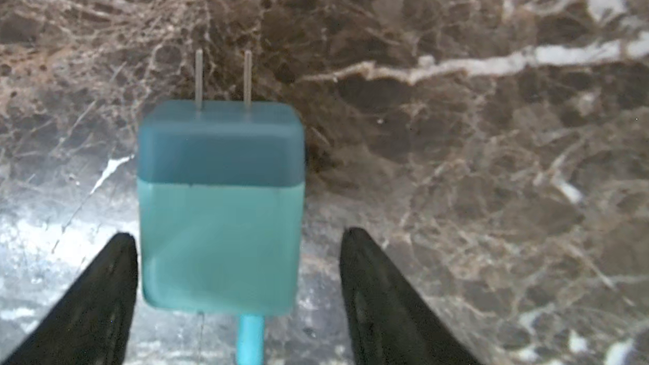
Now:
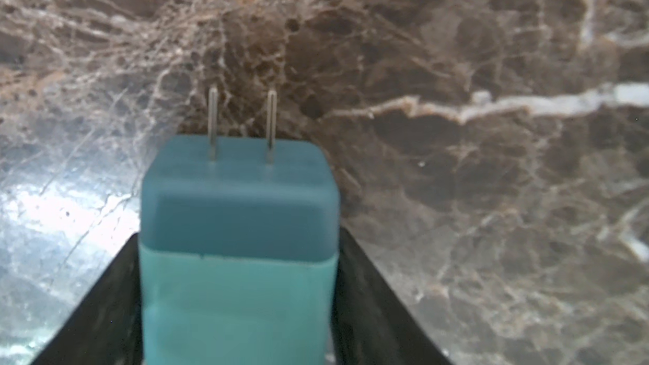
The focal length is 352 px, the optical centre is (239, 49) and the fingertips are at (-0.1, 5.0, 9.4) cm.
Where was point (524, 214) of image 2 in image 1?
[470, 163]
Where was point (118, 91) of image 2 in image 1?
[118, 64]
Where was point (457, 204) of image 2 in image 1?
[412, 156]
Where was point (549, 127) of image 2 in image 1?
[485, 85]
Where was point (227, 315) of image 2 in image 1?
[212, 238]
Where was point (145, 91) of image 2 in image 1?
[141, 64]
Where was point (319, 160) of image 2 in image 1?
[289, 111]
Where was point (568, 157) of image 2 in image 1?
[503, 111]
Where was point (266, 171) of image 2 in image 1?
[245, 117]
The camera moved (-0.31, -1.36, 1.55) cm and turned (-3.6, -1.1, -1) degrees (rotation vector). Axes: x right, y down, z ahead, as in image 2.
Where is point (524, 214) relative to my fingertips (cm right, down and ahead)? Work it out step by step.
Same point in image 1: (470, 163)
Lens distortion: small
Corrected for the turn = (470, 163) rotated by (3.6, 1.1, 1) degrees = (474, 144)
Parallax in y = 144 - 214 = -70 px
Pixels from centre = 144 - 49 = 95 px
Depth = (focal length * move down - pixels from centre * move ahead) / parallax = (352 * (-1.36) - 95 * 1.55) / (-70) = (-478.72 - 147.25) / (-70) = -625.97 / (-70) = 8.9 cm
Right of the camera ≈ 7.3 cm
Down from the camera ≈ 3.9 cm
Offset = (right, down, depth) - fingertips = (7.3, 3.9, 8.9) - (-0.1, 5.0, 9.4) = (7.4, -1.1, -0.5) cm
If I closed now, would that point be between the fingertips? no
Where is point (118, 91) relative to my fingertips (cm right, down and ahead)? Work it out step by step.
Same point in image 1: (118, 64)
Lens distortion: small
Corrected for the turn = (118, 64) rotated by (3.6, 1.1, 1) degrees = (126, 40)
Parallax in y = 40 - 91 = -51 px
Pixels from centre = 40 - 49 = -9 px
Depth = (focal length * move down - pixels from centre * move ahead) / parallax = (352 * (-1.36) - (-9) * 1.55) / (-51) = (-478.72 - (-13.95)) / (-51) = -464.77 / (-51) = 9.1 cm
Right of the camera = (x - centre x) * depth / focal length = (118 - 239) * 9.1 / 352 = -3.1 cm
Down from the camera = (y - centre y) * depth / focal length = (91 - 49) * 9.1 / 352 = 1.1 cm
Offset = (right, down, depth) - fingertips = (-3.1, 1.1, 9.1) - (-0.1, 5.0, 9.4) = (-3.0, -3.9, -0.3) cm
If I closed now, would that point be between the fingertips? no
